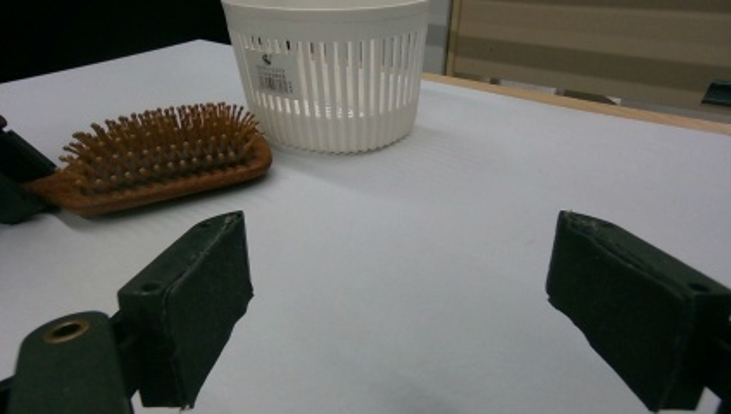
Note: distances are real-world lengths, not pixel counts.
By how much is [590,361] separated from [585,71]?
4.443 ft

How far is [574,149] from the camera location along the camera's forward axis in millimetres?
290

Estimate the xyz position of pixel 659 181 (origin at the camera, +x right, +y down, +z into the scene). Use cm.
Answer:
(19.8, -1.7, 24.9)

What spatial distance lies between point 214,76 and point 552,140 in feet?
1.258

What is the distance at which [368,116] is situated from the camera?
0.267 m

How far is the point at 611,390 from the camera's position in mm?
135

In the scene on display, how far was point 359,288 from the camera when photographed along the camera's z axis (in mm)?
176

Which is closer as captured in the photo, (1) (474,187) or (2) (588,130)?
(1) (474,187)

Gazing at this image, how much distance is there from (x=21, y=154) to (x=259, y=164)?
14.2 centimetres

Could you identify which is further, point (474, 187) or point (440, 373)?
point (474, 187)

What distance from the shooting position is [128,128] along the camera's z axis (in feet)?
0.771

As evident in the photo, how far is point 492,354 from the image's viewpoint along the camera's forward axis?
5.81 inches

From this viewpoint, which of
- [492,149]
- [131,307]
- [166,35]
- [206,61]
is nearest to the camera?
[131,307]

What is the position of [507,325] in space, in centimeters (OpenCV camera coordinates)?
(6.1, 5.0, 15.9)

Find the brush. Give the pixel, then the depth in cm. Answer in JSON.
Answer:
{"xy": [161, 159], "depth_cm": 22.4}

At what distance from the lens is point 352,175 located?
0.262 m

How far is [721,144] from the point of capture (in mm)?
293

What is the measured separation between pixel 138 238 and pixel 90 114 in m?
0.231
